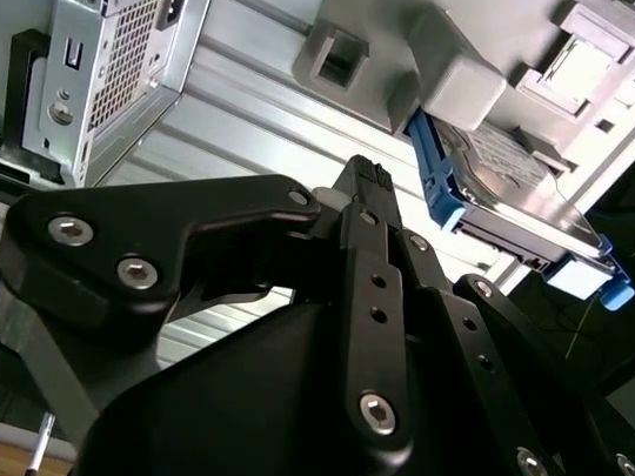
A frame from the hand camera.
**Question:** How long would a straight line from the surface at <219, 252> to the disk near <505, 192> be? Answer in centimeters. Format: JSON
**Answer:** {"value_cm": 18.3}

**Question:** depth from camera for the disk near <505, 192>
Answer in centimeters. Format: JSON
**Answer:** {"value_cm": 23.6}

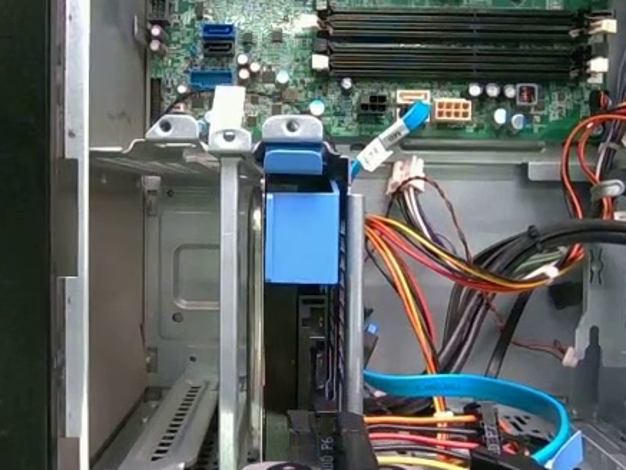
**Question:** How long would a straight line from the disk near <313, 343> to the flat blue lead near <463, 387> be? Answer in centimeters. Format: JSON
**Answer:** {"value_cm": 6.8}

**Question:** depth from camera for the disk near <313, 343>
Answer in centimeters. Format: JSON
**Answer:** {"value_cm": 17.1}

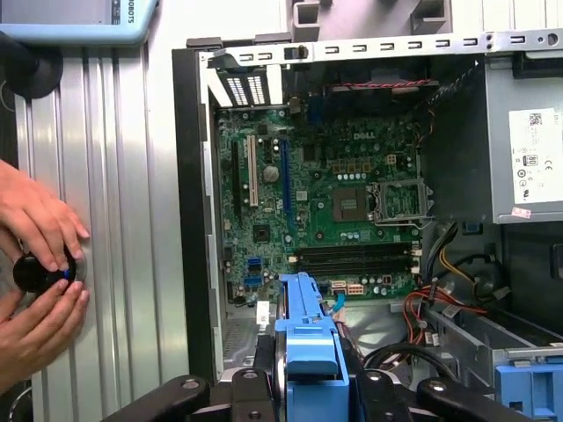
**Question:** How long would a straight line from the surface at <362, 379> to the blue carrier near <308, 338> be? Answer in centimeters. Format: JSON
**Answer:** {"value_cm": 2.6}

**Question:** depth from camera for the blue carrier near <308, 338>
Answer in centimeters. Format: JSON
**Answer:** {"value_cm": 12.7}

